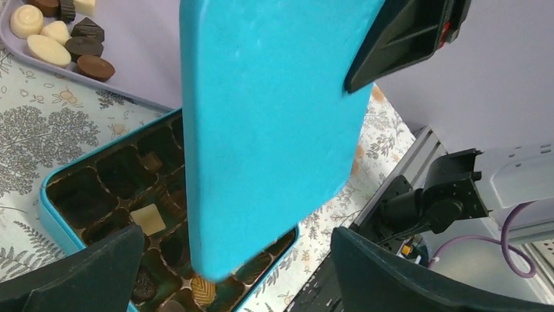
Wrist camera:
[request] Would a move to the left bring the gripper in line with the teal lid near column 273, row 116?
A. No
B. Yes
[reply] A
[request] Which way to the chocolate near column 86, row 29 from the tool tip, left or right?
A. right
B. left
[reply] B
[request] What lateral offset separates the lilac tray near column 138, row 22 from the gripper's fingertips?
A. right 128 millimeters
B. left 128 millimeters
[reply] B
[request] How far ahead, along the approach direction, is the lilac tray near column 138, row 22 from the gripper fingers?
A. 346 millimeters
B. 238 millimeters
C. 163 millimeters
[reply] A
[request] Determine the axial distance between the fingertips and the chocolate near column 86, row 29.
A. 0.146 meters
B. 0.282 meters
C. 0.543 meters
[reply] B
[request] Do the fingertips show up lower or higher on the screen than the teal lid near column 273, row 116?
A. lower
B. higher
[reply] A
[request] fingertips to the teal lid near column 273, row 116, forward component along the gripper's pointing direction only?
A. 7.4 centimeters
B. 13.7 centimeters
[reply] A
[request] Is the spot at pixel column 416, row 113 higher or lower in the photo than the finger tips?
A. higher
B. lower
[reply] A
